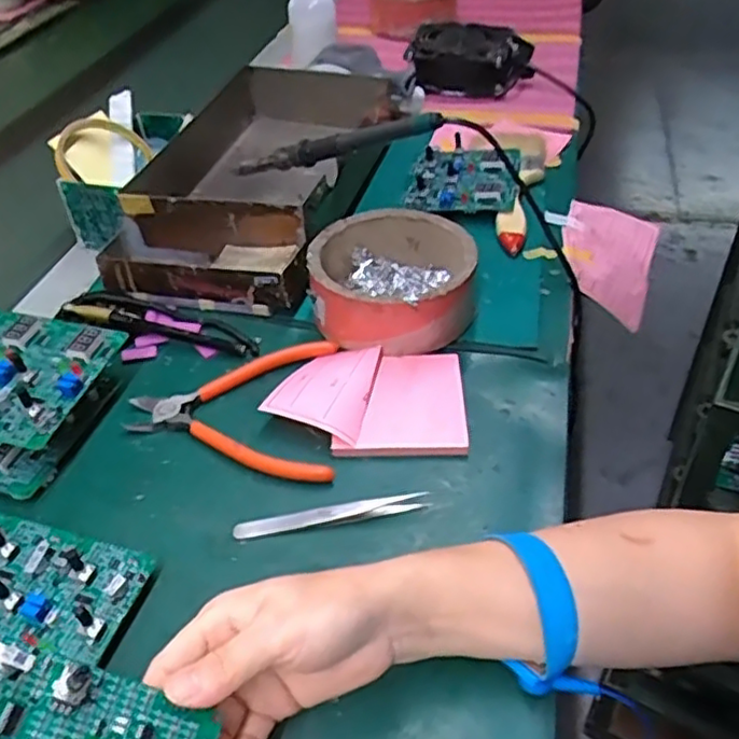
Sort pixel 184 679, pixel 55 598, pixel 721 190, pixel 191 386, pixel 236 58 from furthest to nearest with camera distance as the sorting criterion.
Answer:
pixel 721 190
pixel 236 58
pixel 191 386
pixel 55 598
pixel 184 679

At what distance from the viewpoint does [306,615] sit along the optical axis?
0.278 meters

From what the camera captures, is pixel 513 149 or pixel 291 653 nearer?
pixel 291 653

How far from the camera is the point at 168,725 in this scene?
263 millimetres

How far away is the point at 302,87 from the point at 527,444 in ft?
1.542

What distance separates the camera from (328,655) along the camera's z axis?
0.917ft

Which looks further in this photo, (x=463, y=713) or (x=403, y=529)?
(x=403, y=529)

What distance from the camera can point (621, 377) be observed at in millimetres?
1541

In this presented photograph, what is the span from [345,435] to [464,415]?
8.0cm

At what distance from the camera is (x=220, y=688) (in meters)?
0.268

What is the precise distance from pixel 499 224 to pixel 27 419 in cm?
40.2

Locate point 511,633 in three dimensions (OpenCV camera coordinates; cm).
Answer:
(6.4, 12.0, 31.6)

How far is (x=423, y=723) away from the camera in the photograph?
32.6 cm

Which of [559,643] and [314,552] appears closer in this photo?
[559,643]

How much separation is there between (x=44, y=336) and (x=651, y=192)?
2.193m

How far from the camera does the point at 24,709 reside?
243 mm

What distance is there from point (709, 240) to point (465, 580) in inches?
82.17

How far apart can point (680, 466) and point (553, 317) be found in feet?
1.809

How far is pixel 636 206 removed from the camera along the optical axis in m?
2.310

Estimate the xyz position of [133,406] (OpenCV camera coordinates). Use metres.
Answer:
(-0.161, 0.025, 0.475)

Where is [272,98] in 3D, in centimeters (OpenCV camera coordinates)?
(-10.3, -28.6, 73.6)

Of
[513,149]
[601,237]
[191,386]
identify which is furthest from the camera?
[513,149]

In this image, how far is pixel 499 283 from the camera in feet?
1.843
